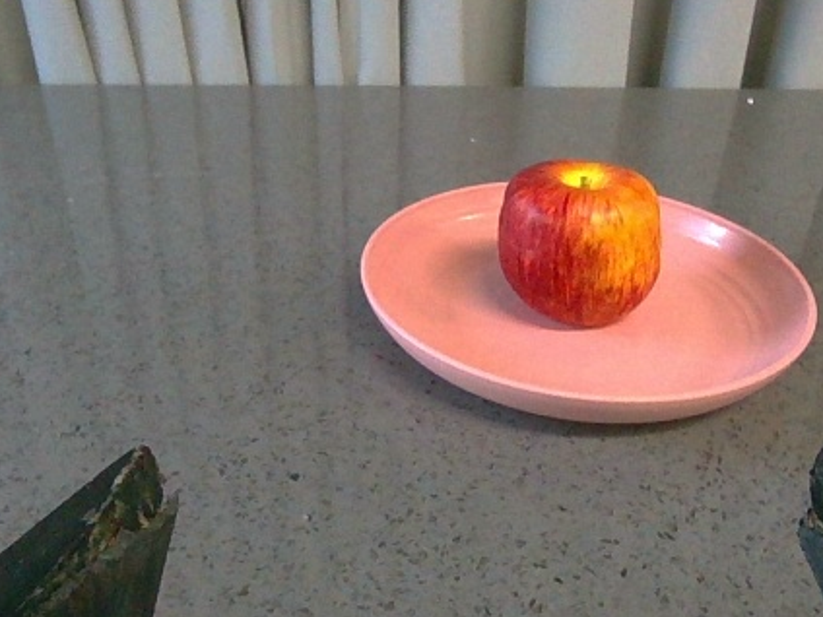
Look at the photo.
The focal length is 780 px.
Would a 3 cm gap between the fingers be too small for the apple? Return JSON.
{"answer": true}

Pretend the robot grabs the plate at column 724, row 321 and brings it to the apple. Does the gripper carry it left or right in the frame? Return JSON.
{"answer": "left"}

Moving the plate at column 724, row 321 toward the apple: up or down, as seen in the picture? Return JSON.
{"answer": "up"}

